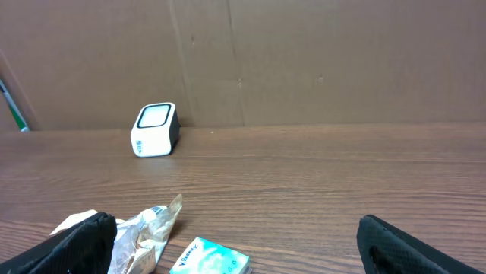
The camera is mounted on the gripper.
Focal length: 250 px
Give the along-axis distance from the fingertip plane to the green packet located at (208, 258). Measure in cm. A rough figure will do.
Still 11 cm.
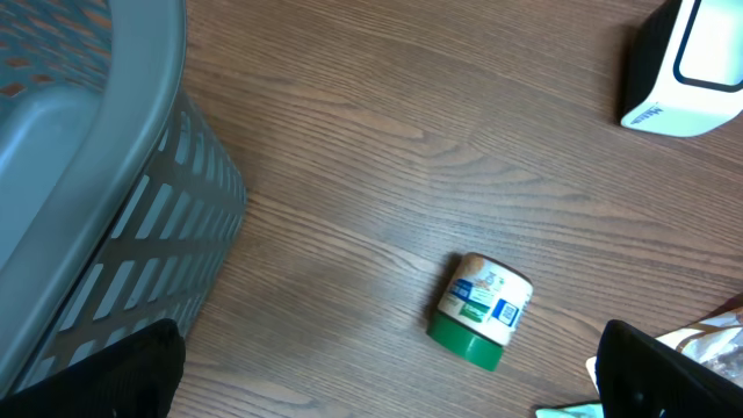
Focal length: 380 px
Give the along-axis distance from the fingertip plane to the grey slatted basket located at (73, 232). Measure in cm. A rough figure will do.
Still 1 cm.
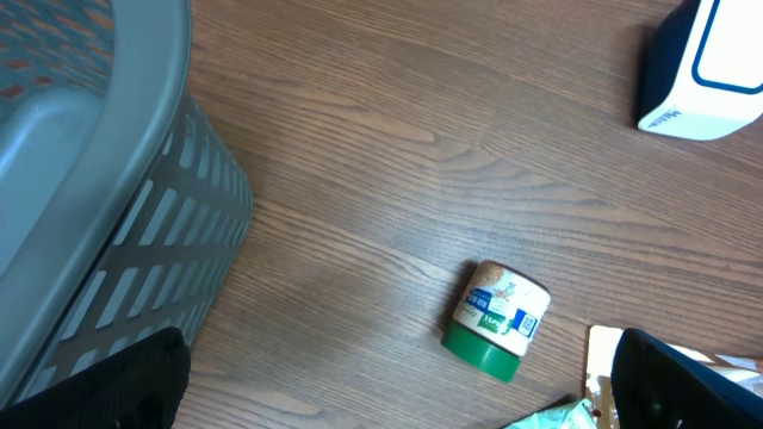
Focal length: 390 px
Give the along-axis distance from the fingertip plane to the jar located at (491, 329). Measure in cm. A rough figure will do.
Still 16 cm.
